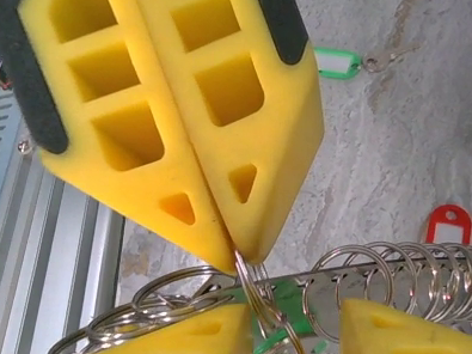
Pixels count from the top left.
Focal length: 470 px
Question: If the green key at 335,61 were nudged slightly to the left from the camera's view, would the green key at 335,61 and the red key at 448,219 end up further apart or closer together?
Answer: further apart

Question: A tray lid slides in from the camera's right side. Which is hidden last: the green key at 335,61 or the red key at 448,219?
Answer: the green key

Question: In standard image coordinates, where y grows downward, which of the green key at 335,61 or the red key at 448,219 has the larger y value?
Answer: the red key

